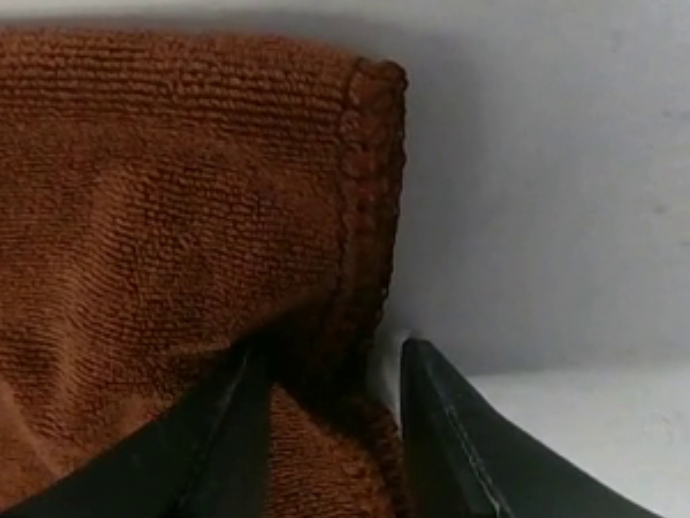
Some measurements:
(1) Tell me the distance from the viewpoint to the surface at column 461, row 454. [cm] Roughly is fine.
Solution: 9
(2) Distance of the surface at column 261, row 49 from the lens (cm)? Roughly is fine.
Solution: 12
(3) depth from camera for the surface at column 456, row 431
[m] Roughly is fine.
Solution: 0.10
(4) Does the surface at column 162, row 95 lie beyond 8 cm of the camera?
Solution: yes
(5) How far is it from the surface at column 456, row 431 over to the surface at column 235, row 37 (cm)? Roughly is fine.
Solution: 6
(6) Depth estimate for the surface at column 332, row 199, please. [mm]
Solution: 126
